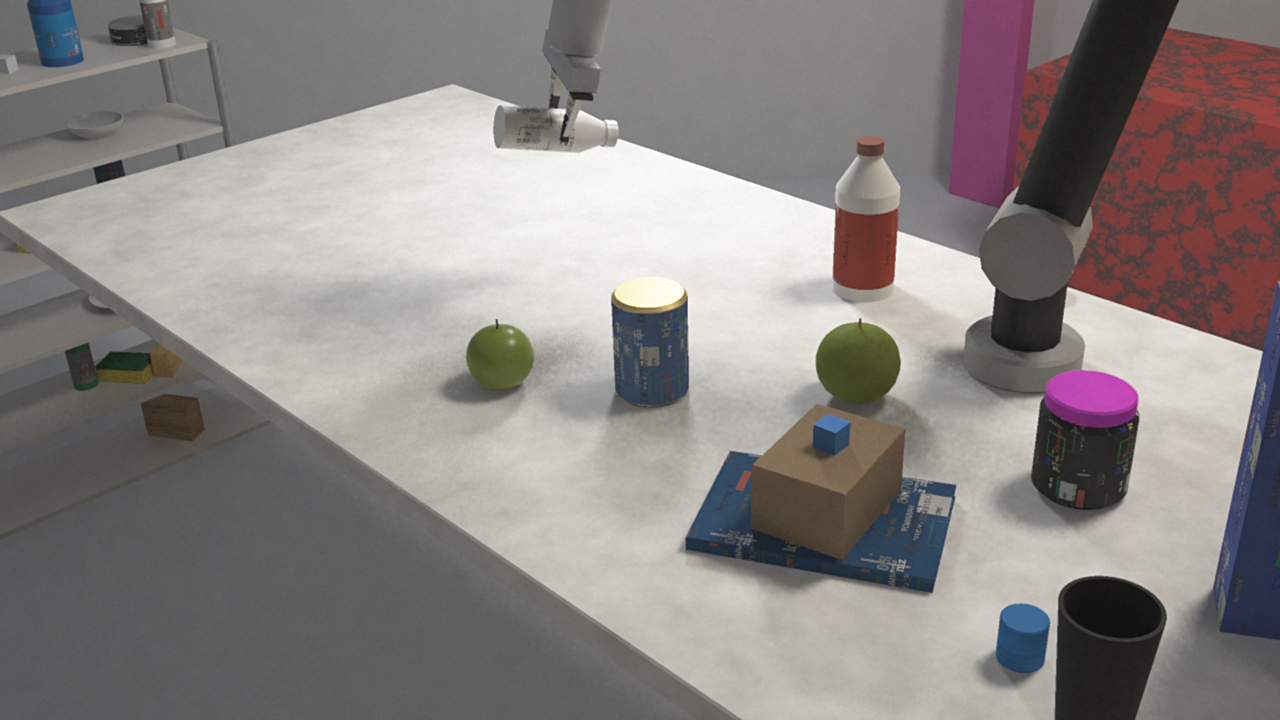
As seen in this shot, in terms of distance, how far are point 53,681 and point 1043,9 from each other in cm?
292.5

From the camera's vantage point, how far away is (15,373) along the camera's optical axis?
303.4 centimetres

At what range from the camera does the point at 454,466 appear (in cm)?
125.5

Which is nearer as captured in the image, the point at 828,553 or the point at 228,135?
the point at 828,553

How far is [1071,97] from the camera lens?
47.85 inches

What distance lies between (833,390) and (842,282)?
251 millimetres

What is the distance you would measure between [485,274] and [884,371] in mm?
543

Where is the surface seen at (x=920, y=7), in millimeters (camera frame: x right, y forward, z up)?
(759, 3693, 954)

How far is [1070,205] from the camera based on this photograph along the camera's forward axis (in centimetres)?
125.9

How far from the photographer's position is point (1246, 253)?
278.8 centimetres

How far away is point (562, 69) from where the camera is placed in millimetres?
1437

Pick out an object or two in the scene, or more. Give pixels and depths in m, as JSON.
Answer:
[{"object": "jar", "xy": [1085, 439], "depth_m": 1.125}, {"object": "bottle", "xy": [866, 226], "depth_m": 1.483}]

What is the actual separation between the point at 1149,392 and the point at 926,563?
1.277 feet

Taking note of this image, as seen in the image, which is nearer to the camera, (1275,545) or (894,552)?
(1275,545)

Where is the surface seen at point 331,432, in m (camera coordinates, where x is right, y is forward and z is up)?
(-0.297, 1.315, -0.070)

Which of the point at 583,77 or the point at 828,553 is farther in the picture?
the point at 583,77

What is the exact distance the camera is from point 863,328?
1.307 metres

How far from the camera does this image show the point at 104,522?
2.512 m
